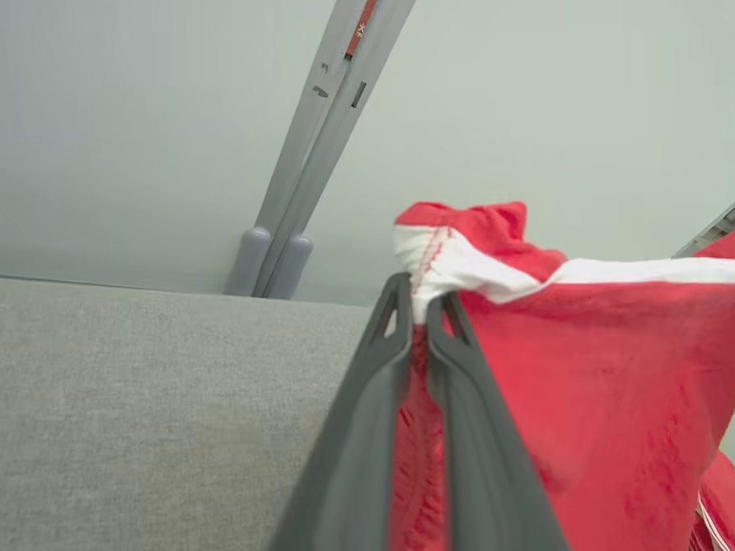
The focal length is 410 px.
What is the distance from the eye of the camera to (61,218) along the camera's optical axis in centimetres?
54.5

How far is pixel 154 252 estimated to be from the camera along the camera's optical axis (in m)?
0.617

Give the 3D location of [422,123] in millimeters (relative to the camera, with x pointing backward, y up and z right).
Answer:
(-561, 218, 79)

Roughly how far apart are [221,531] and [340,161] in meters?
0.467

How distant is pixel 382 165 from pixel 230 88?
0.746 feet

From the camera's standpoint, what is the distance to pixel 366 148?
572mm

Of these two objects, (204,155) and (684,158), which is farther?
(684,158)

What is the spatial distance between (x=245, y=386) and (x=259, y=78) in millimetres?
360

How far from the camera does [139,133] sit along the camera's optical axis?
0.490 m

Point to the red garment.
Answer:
[605,409]

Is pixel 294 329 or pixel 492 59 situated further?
pixel 492 59

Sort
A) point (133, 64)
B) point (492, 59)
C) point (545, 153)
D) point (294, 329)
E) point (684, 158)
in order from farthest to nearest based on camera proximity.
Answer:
1. point (684, 158)
2. point (545, 153)
3. point (492, 59)
4. point (133, 64)
5. point (294, 329)

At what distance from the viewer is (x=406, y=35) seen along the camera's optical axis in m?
0.472

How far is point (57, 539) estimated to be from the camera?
0.198 metres

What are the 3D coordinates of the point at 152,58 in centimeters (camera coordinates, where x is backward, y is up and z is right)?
(-43.7, 23.3, -22.9)

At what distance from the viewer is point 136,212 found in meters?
0.563

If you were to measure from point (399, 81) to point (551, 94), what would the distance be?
0.243m

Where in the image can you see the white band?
(646, 270)

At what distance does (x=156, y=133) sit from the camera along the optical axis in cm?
49.6
